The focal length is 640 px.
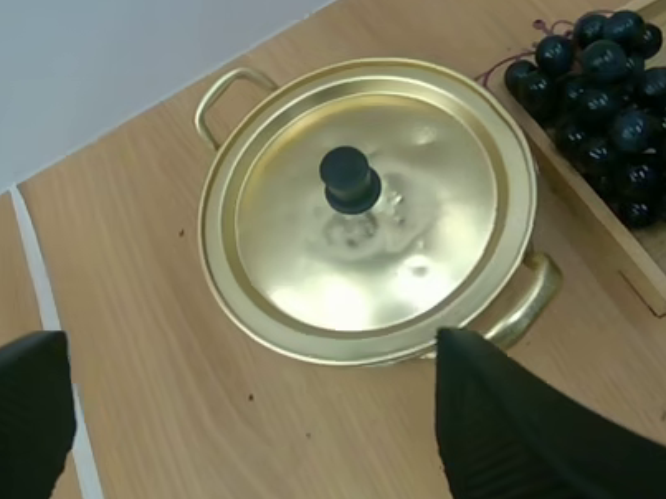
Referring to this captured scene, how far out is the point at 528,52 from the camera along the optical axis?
1.350ft

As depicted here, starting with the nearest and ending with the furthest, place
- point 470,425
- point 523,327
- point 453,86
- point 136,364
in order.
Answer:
point 470,425 → point 523,327 → point 453,86 → point 136,364

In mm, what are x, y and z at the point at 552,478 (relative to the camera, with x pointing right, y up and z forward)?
(24, -25, 72)

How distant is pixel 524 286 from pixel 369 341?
0.07 metres

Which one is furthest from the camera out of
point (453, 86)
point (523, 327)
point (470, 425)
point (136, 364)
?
point (136, 364)

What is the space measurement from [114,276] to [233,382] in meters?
0.12

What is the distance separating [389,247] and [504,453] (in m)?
0.22

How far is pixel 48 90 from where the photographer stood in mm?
426

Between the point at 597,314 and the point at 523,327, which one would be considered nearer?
the point at 523,327

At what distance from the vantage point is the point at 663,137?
0.31 meters

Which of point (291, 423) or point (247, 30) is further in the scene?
point (247, 30)

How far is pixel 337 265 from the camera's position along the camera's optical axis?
12.08 inches

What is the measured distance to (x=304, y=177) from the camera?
33.1 centimetres

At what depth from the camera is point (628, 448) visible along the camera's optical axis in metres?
0.07

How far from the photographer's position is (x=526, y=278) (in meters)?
0.28

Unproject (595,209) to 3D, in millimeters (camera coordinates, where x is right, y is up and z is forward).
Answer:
(137, 22, 335)

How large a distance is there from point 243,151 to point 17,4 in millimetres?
167

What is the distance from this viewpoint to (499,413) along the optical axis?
8.7cm

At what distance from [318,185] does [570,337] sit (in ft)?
0.50

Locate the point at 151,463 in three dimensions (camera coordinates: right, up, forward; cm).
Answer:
(-10.3, -12.1, 37.2)

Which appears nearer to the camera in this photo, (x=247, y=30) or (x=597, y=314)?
(x=597, y=314)

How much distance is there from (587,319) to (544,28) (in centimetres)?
19.7

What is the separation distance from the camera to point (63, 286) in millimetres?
436
